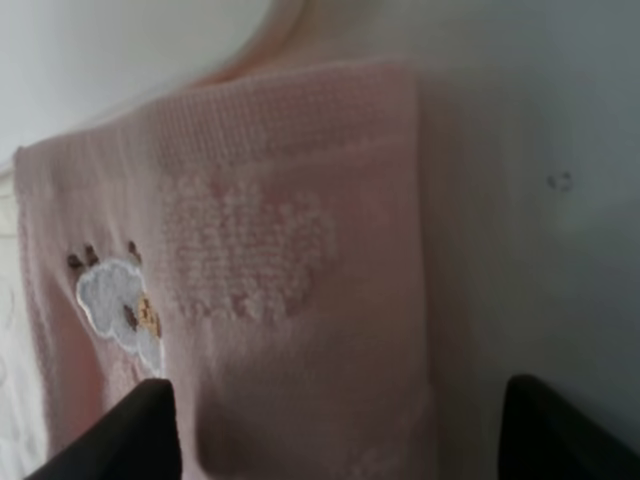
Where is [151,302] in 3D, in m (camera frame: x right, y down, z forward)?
(-0.036, 0.012, 0.130)

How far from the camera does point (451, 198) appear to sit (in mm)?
120

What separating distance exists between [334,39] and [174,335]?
7.2 centimetres

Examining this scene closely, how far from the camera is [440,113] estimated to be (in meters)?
0.12

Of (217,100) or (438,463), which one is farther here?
(438,463)

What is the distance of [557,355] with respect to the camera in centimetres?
11.1

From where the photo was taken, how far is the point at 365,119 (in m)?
0.10

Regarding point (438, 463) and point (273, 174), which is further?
point (438, 463)

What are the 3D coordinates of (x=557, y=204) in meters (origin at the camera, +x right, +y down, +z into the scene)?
(0.041, -0.007, 0.105)

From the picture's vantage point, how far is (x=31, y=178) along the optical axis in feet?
0.50

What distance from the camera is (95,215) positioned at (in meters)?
0.14

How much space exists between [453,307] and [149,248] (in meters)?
0.06

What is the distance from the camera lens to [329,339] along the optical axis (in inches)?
4.16

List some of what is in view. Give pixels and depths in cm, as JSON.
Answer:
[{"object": "pink towel", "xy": [281, 251], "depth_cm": 10.5}]

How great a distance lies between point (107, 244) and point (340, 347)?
0.07 metres

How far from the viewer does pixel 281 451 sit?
113 millimetres

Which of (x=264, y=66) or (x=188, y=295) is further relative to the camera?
(x=264, y=66)

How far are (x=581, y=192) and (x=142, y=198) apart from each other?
0.08 m
